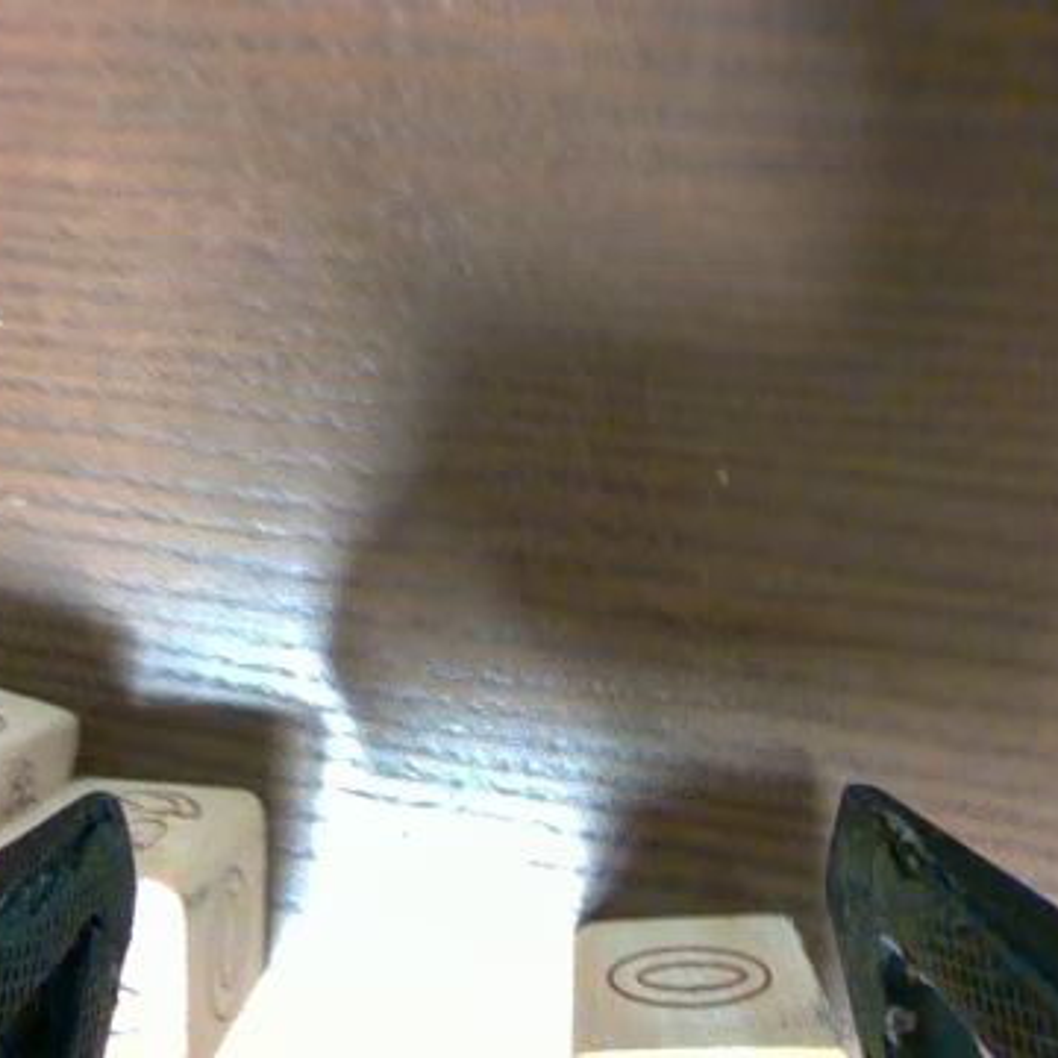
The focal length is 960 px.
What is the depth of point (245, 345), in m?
0.13
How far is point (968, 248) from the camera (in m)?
0.12
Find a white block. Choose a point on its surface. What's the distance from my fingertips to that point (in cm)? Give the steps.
Where the fingertips would meet: pixel (462, 875), depth ≈ 9.5 cm
White block: pixel (697, 985), depth ≈ 11.6 cm
Ahead = object depth - fingertip depth = 11.6 - 9.5 = 2.1 cm
Right of the fingertips ≈ 2.9 cm
Down from the fingertips ≈ 2.2 cm
Total distance = √(ahead² + right² + down²) = √(2.1² + 2.9² + 2.2²) = 4.2 cm
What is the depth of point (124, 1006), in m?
0.11
